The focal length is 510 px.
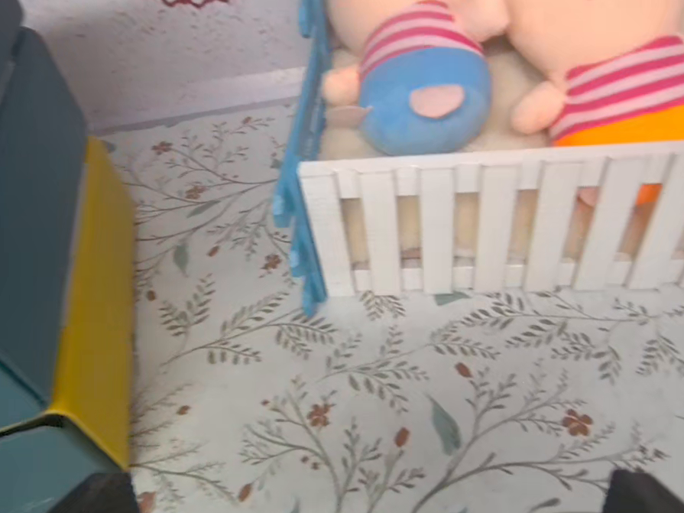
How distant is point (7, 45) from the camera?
275 mm

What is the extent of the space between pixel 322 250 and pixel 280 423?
94 mm

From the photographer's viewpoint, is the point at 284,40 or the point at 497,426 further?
the point at 284,40

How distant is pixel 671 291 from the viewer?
1.023 feet

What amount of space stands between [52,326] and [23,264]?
0.030 meters

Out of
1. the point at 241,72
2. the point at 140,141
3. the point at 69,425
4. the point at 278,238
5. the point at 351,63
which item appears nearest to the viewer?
the point at 69,425

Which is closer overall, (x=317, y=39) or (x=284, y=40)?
(x=317, y=39)

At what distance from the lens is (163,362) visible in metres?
0.336

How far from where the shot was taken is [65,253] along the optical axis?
27.9 cm

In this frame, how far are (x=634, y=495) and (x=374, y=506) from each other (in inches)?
7.58

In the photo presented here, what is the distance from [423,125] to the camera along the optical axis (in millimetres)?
294

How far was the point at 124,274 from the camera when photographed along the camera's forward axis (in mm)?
358

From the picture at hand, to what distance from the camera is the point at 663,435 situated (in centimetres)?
26.4

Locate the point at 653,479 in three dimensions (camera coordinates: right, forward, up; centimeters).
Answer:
(5.6, 9.1, -3.7)

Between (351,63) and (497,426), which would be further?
(351,63)

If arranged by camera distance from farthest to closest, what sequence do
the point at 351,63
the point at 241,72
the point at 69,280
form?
the point at 241,72 → the point at 351,63 → the point at 69,280

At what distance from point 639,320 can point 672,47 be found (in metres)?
0.148

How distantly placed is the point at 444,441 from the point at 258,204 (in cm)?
22.4

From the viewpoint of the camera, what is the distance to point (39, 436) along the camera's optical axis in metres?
0.236

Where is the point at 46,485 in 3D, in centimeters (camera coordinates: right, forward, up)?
(-14.2, 26.6, -10.2)

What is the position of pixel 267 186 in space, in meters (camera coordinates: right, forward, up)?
(-0.061, 0.425, 0.055)

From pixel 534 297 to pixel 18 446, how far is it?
0.281 m

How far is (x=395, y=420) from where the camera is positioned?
0.955 ft
